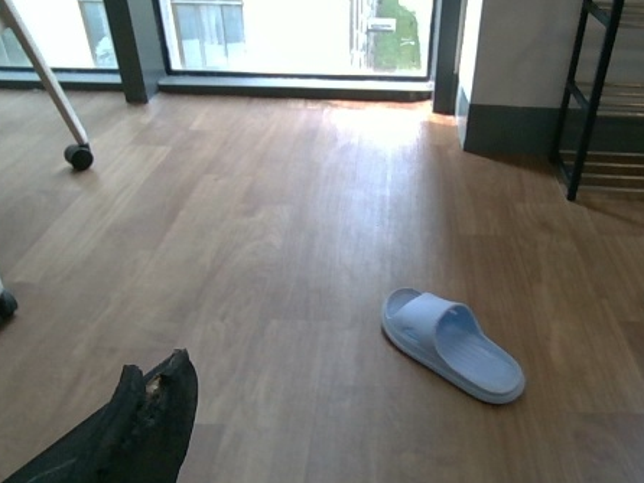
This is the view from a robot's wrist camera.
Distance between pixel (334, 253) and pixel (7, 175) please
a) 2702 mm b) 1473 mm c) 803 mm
c
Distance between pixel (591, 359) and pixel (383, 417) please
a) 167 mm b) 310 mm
b
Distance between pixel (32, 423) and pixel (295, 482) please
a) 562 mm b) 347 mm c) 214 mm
b
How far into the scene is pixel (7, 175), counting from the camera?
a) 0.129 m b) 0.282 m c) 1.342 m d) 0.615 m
c
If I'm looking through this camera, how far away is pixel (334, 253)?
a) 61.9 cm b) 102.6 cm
b
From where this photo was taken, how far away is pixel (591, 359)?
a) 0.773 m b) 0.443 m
a
